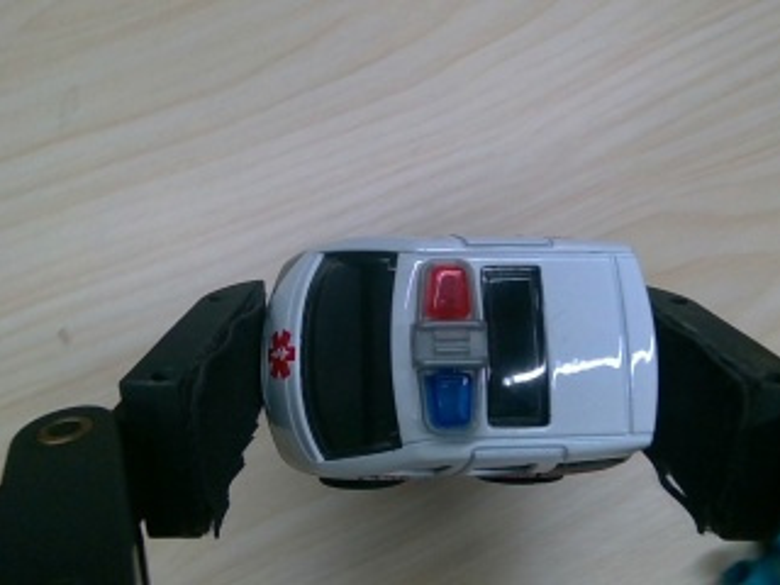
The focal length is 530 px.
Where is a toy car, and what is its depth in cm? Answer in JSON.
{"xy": [459, 347], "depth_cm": 6.8}
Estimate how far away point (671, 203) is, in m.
0.17
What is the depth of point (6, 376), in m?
0.16
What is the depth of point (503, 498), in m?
0.14
